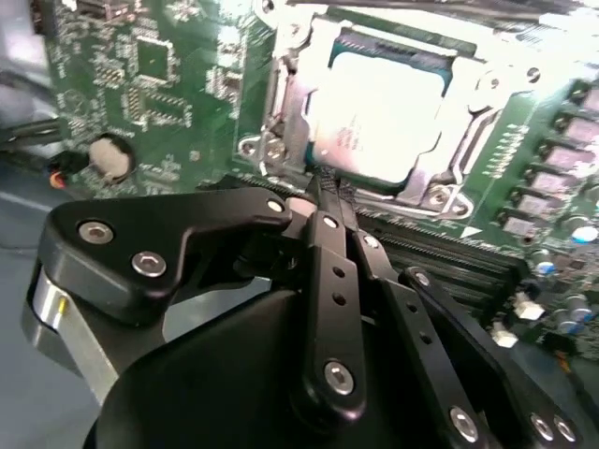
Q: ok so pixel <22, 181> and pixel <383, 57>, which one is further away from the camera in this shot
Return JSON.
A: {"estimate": "pixel <22, 181>"}
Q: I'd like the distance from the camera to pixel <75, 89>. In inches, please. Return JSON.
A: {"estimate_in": 6.5}
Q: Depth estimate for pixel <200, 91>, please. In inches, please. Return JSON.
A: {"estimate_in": 6.0}
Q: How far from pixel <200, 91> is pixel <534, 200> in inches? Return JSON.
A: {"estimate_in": 5.5}
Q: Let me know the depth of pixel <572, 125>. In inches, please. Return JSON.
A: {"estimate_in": 4.9}
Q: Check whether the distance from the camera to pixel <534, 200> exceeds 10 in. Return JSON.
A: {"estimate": false}
